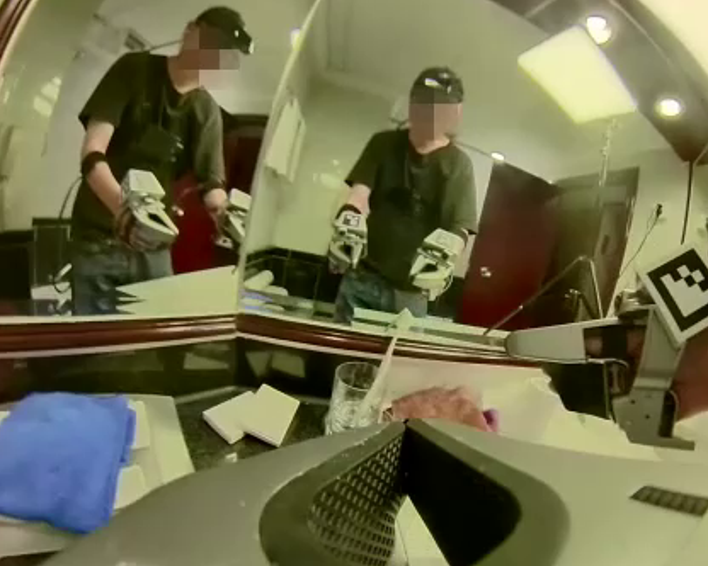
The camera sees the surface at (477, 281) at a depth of 1.78m.
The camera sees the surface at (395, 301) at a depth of 1.02m.
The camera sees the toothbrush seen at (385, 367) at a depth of 0.37m.
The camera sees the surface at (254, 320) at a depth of 0.39m.
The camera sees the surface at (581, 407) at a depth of 0.17m.
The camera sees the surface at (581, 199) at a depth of 1.50m.
